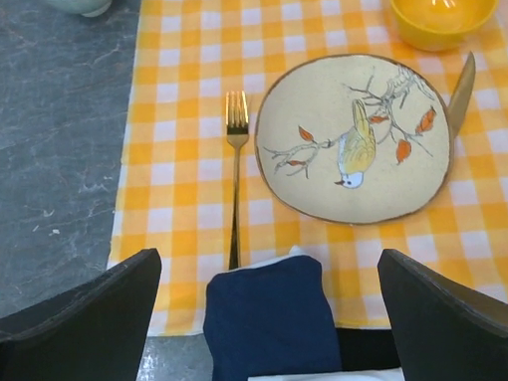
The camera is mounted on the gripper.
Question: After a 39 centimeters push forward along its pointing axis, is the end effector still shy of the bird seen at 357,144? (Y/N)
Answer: N

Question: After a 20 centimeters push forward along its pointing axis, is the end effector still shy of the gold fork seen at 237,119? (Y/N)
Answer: Y

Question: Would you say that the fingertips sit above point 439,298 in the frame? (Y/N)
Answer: Y

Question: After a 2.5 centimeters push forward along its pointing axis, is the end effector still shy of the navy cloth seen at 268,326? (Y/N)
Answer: Y

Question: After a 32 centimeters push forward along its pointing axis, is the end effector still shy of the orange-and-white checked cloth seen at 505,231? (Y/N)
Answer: N

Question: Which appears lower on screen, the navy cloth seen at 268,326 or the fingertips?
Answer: the navy cloth seen at 268,326

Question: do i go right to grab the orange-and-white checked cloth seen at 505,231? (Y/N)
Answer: Y

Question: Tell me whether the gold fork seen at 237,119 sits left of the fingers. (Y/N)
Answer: Y

